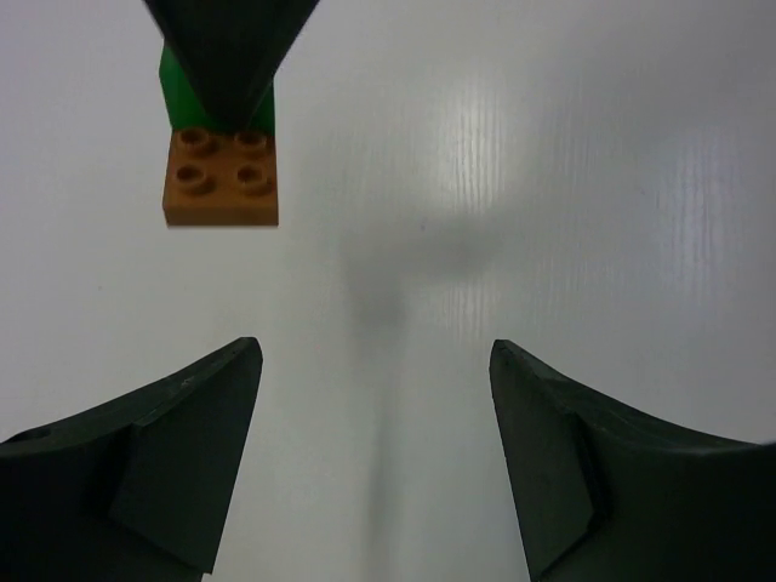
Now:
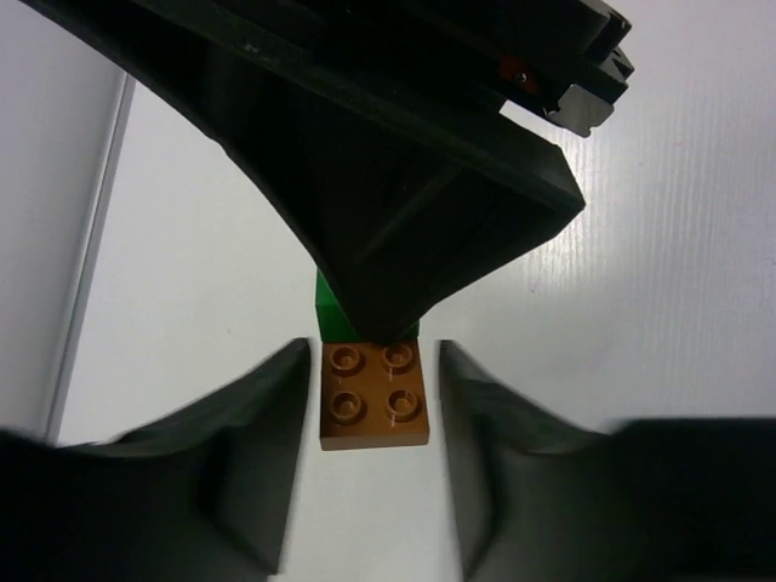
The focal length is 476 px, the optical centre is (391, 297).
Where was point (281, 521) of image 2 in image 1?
on the gripper
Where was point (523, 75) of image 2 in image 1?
moved
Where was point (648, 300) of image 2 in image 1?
[531, 232]
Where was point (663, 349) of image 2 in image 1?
[546, 279]
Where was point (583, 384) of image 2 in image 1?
[472, 319]
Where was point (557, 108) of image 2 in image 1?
moved
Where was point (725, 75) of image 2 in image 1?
[598, 12]
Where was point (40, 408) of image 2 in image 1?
out of view
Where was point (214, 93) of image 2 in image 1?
moved
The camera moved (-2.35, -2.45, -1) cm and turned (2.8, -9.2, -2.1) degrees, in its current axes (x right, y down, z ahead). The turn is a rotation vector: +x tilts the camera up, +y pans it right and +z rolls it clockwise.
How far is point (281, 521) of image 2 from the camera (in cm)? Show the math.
In image 1: it moves with the camera, so can't triangulate
Estimated depth ~ 11.5 cm
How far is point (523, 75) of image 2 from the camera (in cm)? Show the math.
In image 1: it moved, so can't triangulate
Estimated depth ~ 8.3 cm
